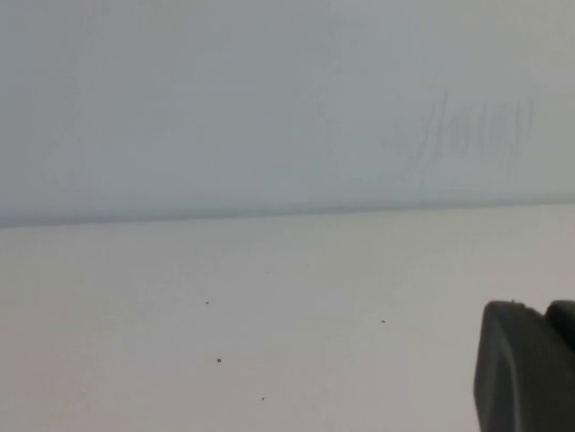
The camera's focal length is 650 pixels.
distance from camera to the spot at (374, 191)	677 mm
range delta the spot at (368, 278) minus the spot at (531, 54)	-98 mm
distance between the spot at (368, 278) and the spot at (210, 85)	240 mm
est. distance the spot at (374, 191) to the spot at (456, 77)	138 mm
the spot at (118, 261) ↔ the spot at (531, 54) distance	440 mm
